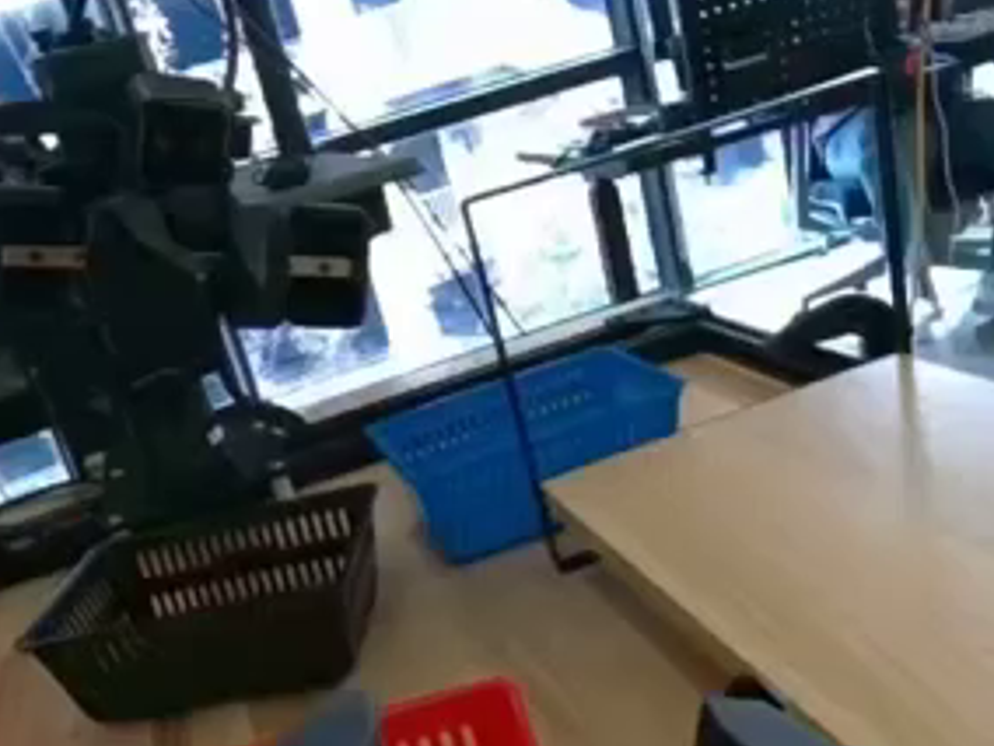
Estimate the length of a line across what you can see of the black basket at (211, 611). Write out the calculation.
True span ≈ 15.8 cm
Edges: (26, 648), (376, 578)
Apparent span = √((376 - 26)² + (648 - 578)²) = 357 px
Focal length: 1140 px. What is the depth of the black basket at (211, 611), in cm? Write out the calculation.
Depth = focal length · true span / apparent span = 1140 · 15.8 / 357 = 50.5 cm
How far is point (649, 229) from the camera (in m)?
3.416
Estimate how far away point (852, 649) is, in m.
0.347
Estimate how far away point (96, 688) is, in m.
0.514
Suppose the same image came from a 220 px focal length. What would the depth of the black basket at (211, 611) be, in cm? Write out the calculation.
Depth = focal length · true span / apparent span = 220 · 15.8 / 357 = 9.7 cm
